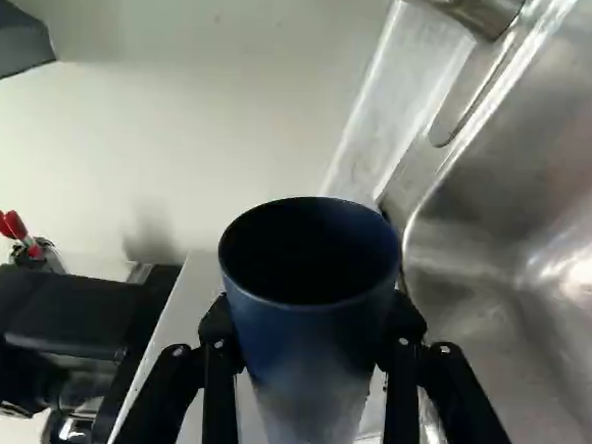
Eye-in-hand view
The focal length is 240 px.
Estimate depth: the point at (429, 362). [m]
Approx. 0.110 metres.
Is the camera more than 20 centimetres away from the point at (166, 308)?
Yes.
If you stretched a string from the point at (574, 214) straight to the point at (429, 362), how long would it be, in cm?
Approx. 32.4 centimetres.
